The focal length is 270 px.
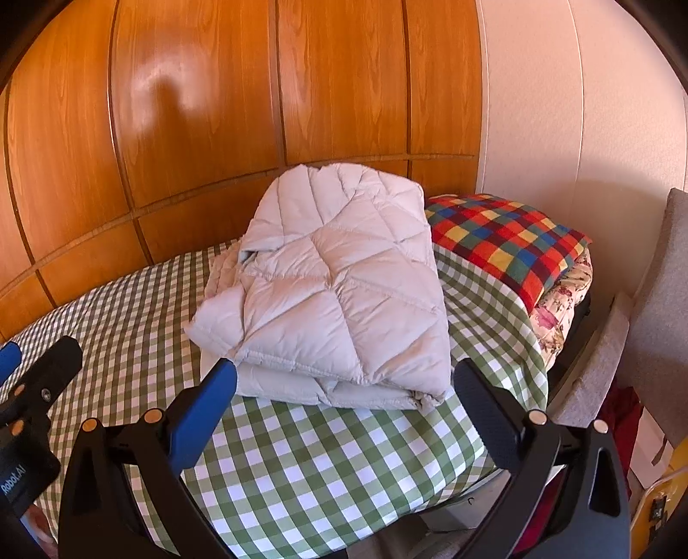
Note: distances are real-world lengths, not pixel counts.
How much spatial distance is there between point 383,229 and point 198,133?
48.0cm

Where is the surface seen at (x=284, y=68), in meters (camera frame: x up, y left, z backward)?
(0.515, 0.130, -0.439)

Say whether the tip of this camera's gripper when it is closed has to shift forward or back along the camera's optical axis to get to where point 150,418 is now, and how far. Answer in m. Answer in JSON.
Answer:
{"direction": "back", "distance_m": 0.069}

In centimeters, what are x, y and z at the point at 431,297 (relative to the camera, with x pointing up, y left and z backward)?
(-0.7, -8.8, -24.6)

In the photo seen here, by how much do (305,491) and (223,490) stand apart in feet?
0.249

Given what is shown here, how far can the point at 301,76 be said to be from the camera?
0.468 m

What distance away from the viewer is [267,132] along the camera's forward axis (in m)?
0.518

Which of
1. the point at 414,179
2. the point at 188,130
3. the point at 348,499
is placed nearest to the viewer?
the point at 348,499

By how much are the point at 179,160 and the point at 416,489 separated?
69.5 cm

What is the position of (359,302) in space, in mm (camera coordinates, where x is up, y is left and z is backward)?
(-10, -15, -217)

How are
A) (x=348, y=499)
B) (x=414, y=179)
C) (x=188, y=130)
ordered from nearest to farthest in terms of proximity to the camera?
(x=348, y=499) → (x=188, y=130) → (x=414, y=179)

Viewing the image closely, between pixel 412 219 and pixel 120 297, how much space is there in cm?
56.4

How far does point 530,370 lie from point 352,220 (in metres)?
0.288

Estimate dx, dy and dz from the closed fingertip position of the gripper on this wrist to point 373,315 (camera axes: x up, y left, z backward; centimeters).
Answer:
(1.6, -2.5, -8.3)

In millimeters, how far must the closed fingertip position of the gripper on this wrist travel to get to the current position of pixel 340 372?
72

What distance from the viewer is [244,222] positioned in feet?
2.015

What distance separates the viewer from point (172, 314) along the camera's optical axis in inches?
14.37

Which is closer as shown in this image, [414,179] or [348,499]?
[348,499]

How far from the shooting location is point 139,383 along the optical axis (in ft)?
0.844

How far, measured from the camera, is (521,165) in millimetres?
706

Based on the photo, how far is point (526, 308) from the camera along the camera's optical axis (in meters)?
0.303

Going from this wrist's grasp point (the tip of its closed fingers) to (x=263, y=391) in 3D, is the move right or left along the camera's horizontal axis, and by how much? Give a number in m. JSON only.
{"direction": "left", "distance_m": 0.075}

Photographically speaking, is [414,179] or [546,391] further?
[414,179]

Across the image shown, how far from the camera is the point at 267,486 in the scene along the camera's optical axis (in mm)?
178

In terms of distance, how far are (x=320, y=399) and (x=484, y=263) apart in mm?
318

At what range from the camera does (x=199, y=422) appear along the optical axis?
2.85 inches

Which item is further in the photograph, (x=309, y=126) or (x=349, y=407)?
(x=309, y=126)
